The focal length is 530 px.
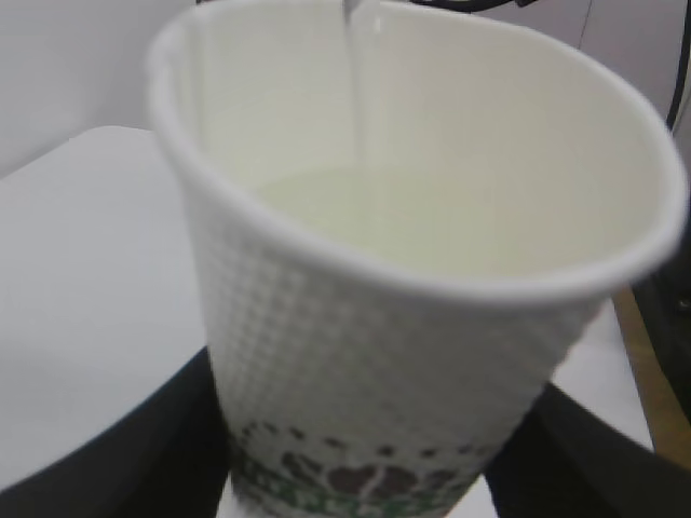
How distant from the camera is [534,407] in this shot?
88mm

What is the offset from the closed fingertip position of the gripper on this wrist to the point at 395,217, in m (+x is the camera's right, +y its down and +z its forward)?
(0.010, -0.038, 0.008)

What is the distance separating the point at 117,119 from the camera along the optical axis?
654 millimetres

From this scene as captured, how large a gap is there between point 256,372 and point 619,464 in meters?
0.050

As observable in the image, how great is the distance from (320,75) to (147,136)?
1.864 ft

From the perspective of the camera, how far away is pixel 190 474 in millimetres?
91

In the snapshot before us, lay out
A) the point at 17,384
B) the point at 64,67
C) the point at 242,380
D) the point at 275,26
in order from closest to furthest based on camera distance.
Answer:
the point at 242,380 → the point at 275,26 → the point at 17,384 → the point at 64,67

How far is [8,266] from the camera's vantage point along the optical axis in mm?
415

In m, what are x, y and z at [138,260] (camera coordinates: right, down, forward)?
(-0.166, 0.015, 0.428)

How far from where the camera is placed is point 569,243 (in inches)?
3.68

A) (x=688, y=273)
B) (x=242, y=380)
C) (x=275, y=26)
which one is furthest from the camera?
(x=688, y=273)

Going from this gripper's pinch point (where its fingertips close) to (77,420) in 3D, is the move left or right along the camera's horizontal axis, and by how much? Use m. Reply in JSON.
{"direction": "left", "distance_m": 0.154}

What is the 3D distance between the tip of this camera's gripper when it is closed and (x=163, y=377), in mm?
244

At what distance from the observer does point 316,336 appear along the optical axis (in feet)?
0.199

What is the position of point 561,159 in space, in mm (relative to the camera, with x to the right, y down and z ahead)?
(40, -15, 98)

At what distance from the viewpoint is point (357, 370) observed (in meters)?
0.062

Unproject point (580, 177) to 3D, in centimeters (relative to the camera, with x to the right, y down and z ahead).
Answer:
(4.1, -1.1, 9.3)

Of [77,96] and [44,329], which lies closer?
[44,329]

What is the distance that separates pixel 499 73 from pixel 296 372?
0.247 ft

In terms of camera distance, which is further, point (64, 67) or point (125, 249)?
point (64, 67)

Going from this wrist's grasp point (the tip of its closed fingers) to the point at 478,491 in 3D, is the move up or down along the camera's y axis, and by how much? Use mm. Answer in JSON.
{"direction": "down", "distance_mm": 96}

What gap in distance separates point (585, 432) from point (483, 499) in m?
0.217

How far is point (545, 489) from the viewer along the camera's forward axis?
8.3cm

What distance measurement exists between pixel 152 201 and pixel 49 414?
24.2cm

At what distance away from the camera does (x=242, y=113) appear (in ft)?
0.347

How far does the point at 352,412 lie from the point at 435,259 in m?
0.063

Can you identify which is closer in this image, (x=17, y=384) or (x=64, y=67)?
(x=17, y=384)
